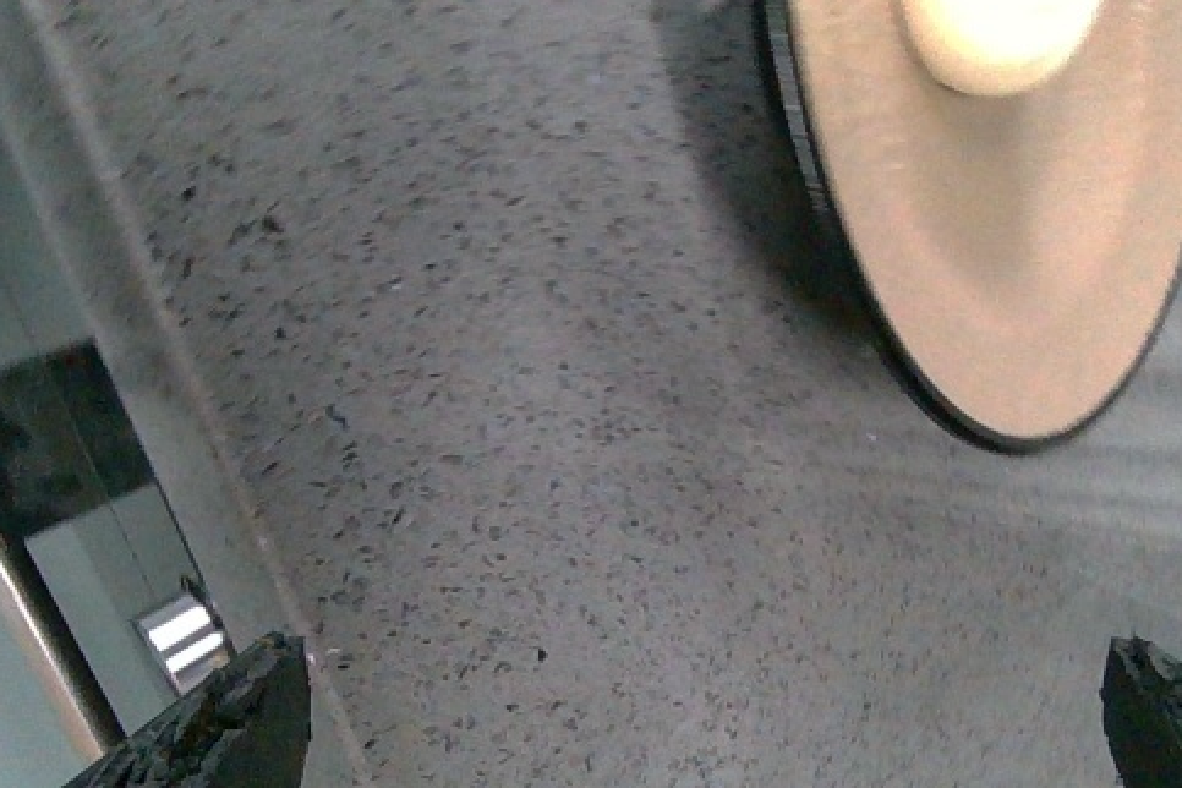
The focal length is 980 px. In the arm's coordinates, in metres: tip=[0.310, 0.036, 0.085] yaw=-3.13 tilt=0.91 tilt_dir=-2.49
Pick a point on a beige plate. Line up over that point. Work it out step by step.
Beige plate: at (1016, 226)
Spot straight below the gripper: (296, 571)
Gap right in the picture ≈ 0.184 m
Gap up in the picture ≈ 0.077 m
Picture right, in the arm's axes = (cos(yaw), sin(yaw)) = (cos(-3.13), sin(-3.13)) = (-1.000, -0.012)
Picture up, in the arm's axes = (-sin(yaw), cos(yaw)) = (0.012, -1.000)
Move = gap right × picture right + gap up × picture up = 0.184 × (-1.000, -0.012) + 0.077 × (0.012, -1.000) = (-0.183, -0.079) m
Target = tip + move = (0.310, 0.036) + (-0.183, -0.079) = (0.127, -0.043) m
Length of the move = √((-0.183)² + (-0.079)²) = 0.199 m
Lined up before moving (within 0.02 m)? 0.199 ≥ 0.02, so no
